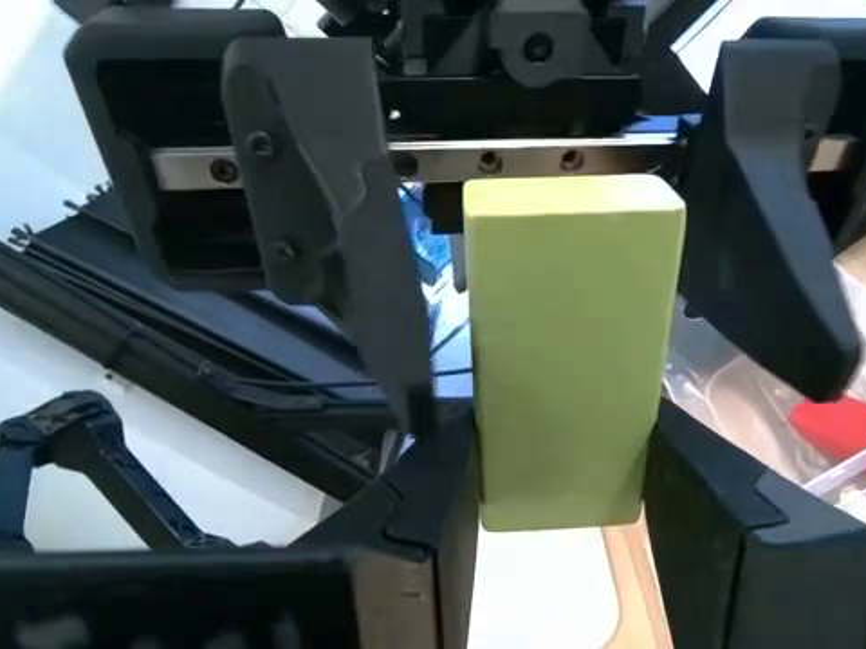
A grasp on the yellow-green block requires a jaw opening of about 2.9 cm.
